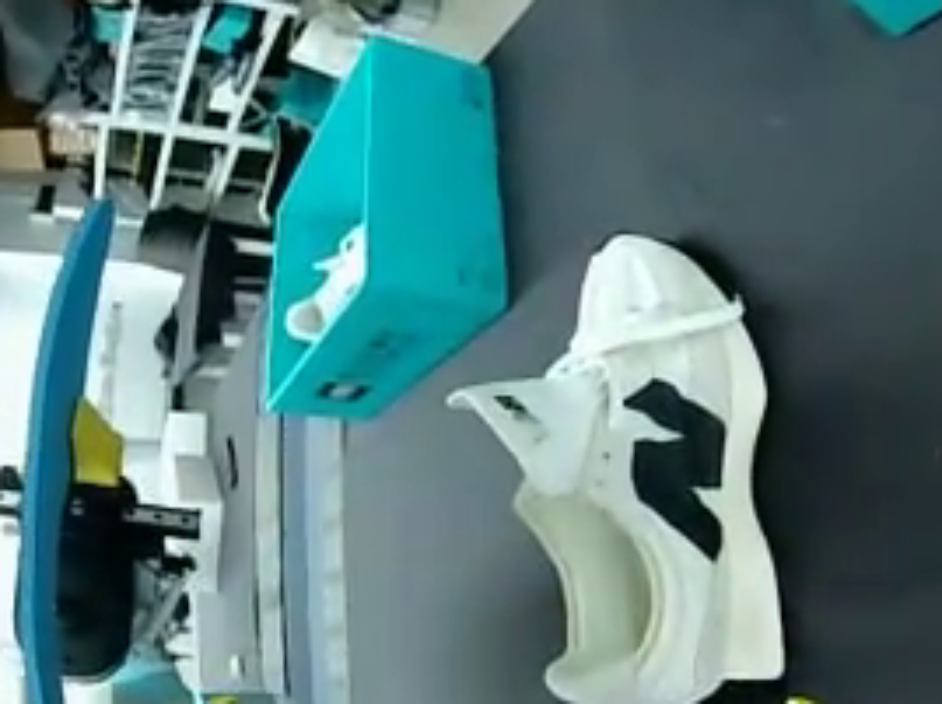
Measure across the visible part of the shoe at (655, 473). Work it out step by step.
Real span ≈ 13.6 cm
Endpoints: (523, 517), (756, 441)
Span in pixels = √((756 - 523)² + (517 - 441)²) = 245 px
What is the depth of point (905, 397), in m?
0.32
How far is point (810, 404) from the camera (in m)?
0.37
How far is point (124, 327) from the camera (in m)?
4.54
